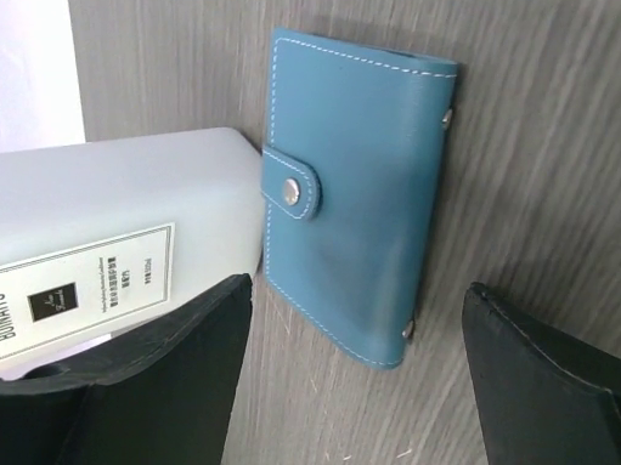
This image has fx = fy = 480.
- Suppose a hand presses on the camera-view left side of the bottle @ column 101, row 234 and shoves it sideways; will the bottle @ column 101, row 234 go away from the gripper or toward the gripper?
= toward the gripper
- A puck slides from the bottle @ column 101, row 234 horizontally toward the right border of the image. Will it go over the image's central vertical line?
= yes
- Treated as a south-up map, would the bottle @ column 101, row 234 lie to the north of the small light-blue stitched wallet @ column 353, row 152?
= yes
